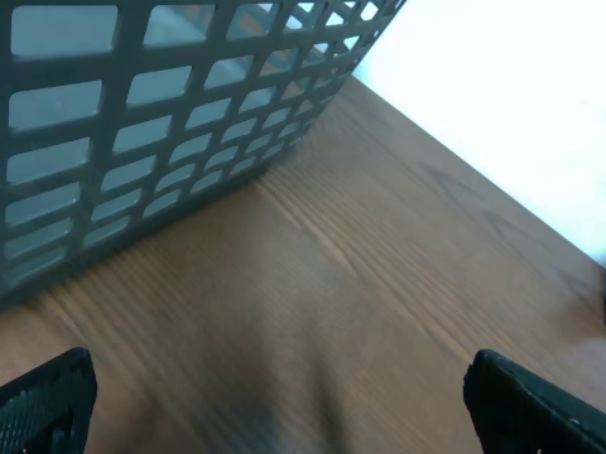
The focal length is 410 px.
pixel <255, 114> range from camera: 9 inches
pixel <246, 280> camera depth: 11 inches
pixel <568, 207> observed depth: 22 inches
camera depth of pixel <107, 389>: 8 inches
